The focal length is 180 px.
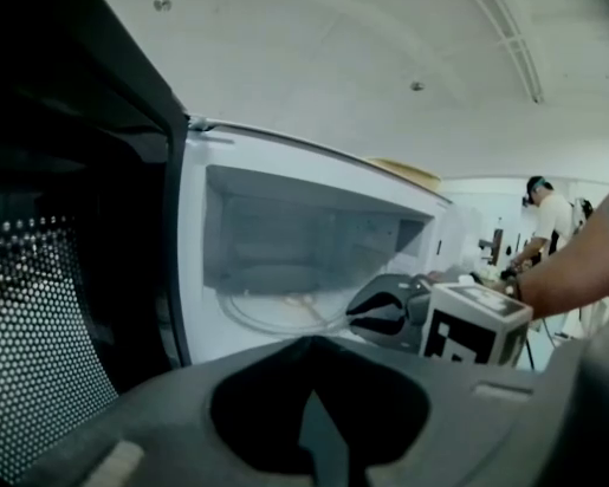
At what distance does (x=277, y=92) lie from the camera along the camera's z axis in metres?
2.928

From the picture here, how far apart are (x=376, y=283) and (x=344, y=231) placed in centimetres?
24.5

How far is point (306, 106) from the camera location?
3.335 meters

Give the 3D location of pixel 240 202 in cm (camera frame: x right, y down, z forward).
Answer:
(-13.7, -8.9, 36.8)

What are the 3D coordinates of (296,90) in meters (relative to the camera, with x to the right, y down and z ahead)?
(-0.166, -2.983, 2.866)

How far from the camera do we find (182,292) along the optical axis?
0.115 metres

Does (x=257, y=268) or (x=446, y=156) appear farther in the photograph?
(x=446, y=156)

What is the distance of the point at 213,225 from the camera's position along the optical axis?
1.047 ft

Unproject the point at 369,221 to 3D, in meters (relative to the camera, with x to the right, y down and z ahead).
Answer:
(0.133, -0.046, 0.353)

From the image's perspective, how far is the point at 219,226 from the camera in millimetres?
344

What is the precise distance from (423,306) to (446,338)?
0.112ft

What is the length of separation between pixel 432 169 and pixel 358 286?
4130mm

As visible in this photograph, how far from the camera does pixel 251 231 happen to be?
0.394 meters

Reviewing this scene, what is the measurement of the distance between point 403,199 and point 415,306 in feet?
0.403

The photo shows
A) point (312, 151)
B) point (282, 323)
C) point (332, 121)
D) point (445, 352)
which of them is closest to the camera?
point (445, 352)

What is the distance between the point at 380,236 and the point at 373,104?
4.106 m

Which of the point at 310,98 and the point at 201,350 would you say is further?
the point at 310,98

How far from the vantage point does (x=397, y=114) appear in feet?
10.061

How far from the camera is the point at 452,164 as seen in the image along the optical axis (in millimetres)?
2789

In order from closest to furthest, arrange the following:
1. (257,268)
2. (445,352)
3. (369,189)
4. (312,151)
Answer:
1. (445,352)
2. (312,151)
3. (369,189)
4. (257,268)

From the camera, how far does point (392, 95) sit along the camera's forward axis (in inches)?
103.22

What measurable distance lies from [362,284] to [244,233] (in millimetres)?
284
